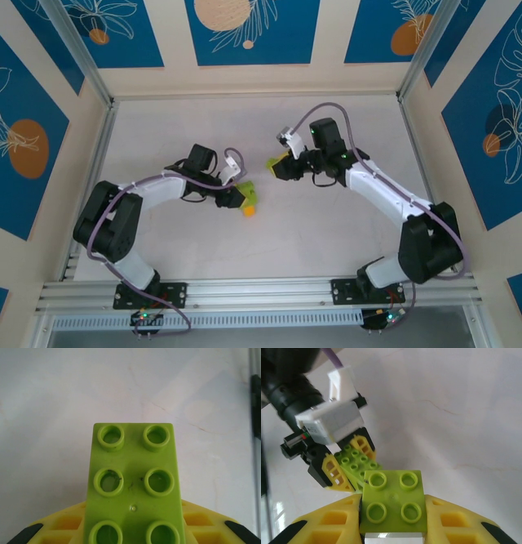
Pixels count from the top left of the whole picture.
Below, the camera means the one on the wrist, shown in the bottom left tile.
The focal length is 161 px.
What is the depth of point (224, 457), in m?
0.254
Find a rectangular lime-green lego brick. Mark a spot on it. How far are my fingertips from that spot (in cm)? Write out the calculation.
Where the fingertips would meet: pixel (133, 505), depth ≈ 9.4 cm
Rectangular lime-green lego brick: pixel (133, 482), depth ≈ 5.7 cm
Forward = object depth − fingertip depth = 5.7 − 9.4 = -3.7 cm
Right of the fingertips ≈ 0.0 cm
Down from the fingertips ≈ -2.2 cm
Straight-line distance = √(forward² + right² + down²) = √((-3.7)² + 0.0² + (-2.2)²) = 4.3 cm
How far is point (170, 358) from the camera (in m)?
0.281
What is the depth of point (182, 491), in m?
0.196
